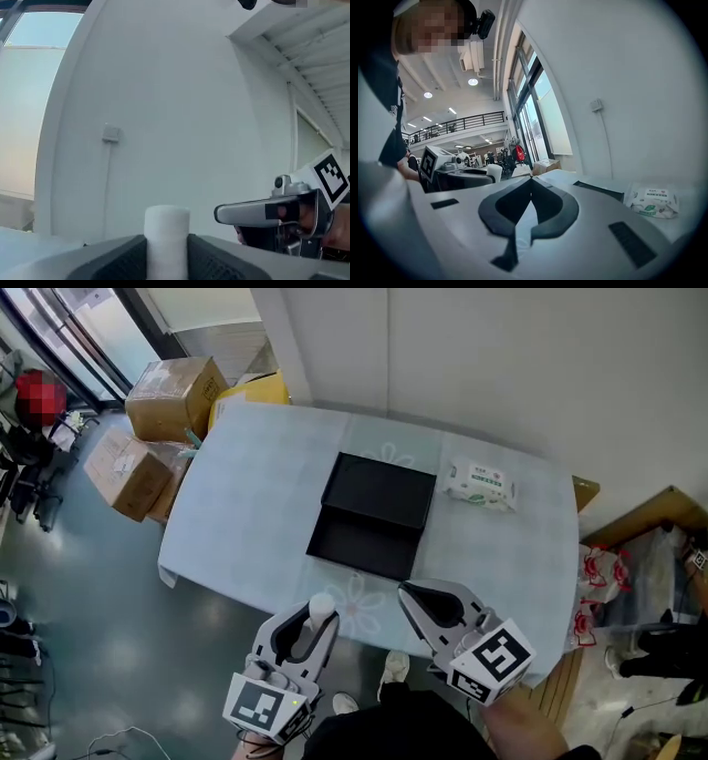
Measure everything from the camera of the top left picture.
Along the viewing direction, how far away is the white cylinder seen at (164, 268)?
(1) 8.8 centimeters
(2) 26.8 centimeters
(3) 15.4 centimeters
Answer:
1
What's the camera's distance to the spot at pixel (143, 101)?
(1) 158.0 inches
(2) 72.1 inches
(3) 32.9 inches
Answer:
3
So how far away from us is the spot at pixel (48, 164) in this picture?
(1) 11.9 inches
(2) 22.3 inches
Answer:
2
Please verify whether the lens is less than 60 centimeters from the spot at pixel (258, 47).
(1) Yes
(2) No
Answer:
2
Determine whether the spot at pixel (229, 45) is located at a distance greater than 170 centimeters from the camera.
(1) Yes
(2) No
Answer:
2
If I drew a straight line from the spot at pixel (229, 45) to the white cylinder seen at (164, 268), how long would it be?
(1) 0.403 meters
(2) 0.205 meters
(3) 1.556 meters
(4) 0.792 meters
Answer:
3
